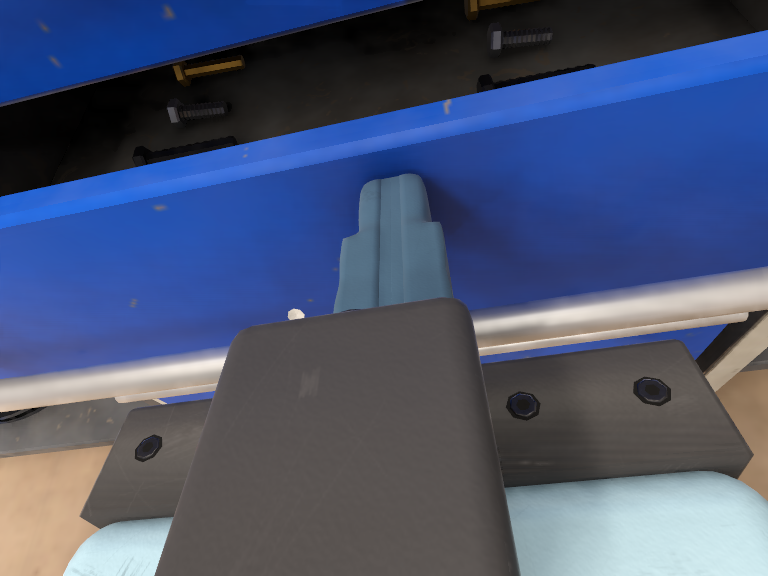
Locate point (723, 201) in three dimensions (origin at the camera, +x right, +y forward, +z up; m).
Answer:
(0.122, 0.165, 0.031)

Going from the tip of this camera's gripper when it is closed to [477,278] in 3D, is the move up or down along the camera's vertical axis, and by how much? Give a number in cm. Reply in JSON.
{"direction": "down", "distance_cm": 2.2}

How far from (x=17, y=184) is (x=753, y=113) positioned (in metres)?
0.430

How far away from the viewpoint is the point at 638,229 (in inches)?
6.94

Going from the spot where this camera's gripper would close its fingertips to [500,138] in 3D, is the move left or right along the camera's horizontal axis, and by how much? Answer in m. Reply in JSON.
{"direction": "right", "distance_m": 0.030}

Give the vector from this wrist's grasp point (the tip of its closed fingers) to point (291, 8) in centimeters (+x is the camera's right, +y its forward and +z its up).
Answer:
(-3.7, 0.2, 7.1)

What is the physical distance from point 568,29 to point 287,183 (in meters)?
0.290

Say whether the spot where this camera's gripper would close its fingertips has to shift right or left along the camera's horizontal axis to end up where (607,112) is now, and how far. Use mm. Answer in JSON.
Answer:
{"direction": "right", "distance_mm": 59}

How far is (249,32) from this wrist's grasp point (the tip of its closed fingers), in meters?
0.085

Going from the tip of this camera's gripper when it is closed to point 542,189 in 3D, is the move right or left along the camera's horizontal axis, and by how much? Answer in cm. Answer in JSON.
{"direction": "right", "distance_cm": 4.9}

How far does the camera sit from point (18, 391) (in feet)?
0.613

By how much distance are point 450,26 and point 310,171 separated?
0.290 m

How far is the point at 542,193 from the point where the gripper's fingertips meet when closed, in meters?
0.050

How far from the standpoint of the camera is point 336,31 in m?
0.397

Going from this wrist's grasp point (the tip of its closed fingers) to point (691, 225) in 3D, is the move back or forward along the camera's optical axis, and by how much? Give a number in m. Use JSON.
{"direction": "forward", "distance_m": 0.020}

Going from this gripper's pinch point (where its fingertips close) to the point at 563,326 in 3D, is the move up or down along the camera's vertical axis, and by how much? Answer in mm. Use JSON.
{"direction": "down", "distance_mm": 39}

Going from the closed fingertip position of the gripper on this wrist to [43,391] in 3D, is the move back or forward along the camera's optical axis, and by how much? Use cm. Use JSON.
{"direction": "forward", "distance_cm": 2.9}

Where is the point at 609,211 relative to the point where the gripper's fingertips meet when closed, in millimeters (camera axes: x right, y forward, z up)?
(77, 11, 2)

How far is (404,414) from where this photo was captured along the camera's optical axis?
0.149ft

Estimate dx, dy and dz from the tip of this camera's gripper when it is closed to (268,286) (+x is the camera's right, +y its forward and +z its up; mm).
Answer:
(-55, 41, -25)
